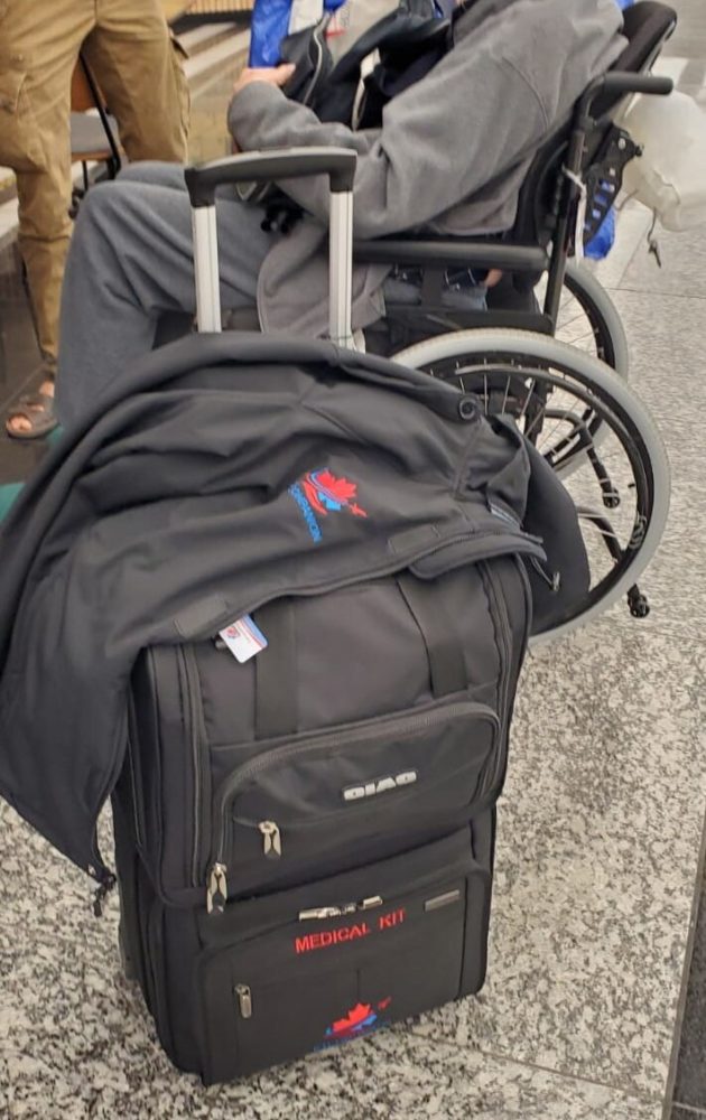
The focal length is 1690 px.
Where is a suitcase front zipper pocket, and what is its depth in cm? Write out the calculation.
Pixel: (350, 791)
Edge pixels: (213, 845), (498, 733)
Span in the image = sqrt((498 - 213)^2 + (845 - 733)^2) = 306 px
True span ≈ 33.7 cm
Depth = focal length * true span / span in the image = 1690 * 33.7 / 306 = 186.1 cm
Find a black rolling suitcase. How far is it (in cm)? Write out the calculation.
Pixel: (315, 789)
Edge pixels: (268, 1064), (349, 157)
Span in the image = sqrt((349 - 268)^2 + (1064 - 157)^2) = 911 px
True span ≈ 102.3 cm
Depth = focal length * true span / span in the image = 1690 * 102.3 / 911 = 189.8 cm
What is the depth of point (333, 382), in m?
2.000
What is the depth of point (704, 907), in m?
2.419
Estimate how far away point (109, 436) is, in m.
1.913
